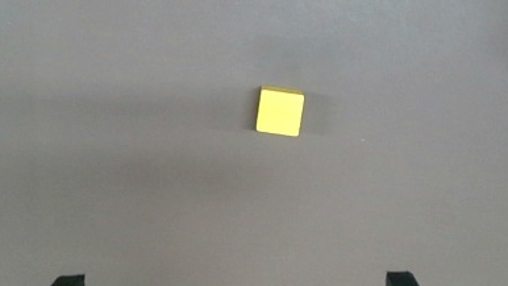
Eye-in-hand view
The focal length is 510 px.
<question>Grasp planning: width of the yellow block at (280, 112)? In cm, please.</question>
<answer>5</answer>
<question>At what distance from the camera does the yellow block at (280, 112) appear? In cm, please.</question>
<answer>59</answer>
